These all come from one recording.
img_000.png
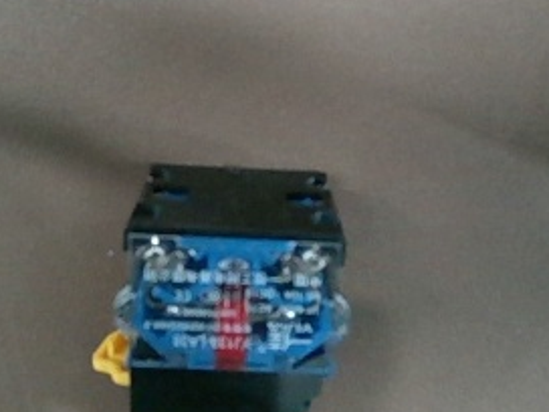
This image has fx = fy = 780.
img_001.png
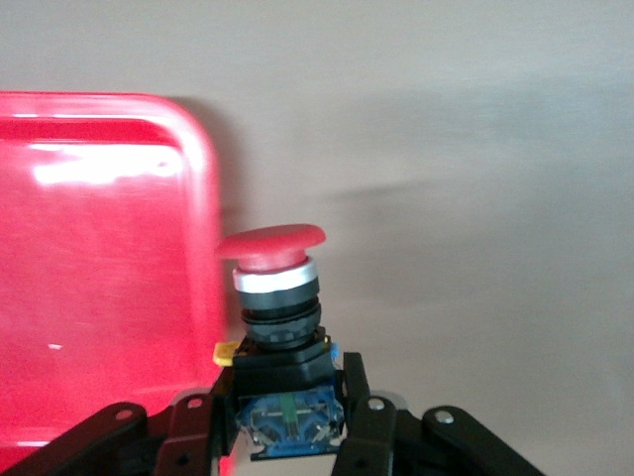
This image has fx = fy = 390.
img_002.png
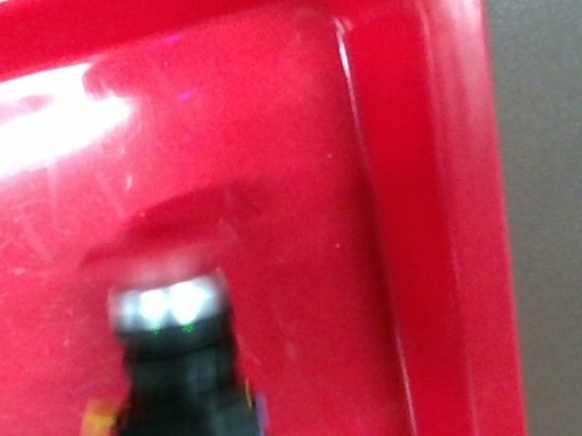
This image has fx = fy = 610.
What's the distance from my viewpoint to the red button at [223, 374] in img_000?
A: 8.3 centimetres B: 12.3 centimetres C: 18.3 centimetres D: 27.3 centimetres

B: 12.3 centimetres

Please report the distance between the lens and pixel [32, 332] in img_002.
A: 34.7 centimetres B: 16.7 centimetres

B: 16.7 centimetres

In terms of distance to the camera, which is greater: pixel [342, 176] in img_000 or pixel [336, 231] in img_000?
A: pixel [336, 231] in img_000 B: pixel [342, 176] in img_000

B: pixel [342, 176] in img_000

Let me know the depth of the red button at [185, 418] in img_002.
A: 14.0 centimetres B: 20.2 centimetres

A: 14.0 centimetres

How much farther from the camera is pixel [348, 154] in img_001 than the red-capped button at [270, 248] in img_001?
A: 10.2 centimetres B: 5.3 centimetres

A: 10.2 centimetres

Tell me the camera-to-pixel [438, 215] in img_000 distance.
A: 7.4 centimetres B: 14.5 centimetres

B: 14.5 centimetres

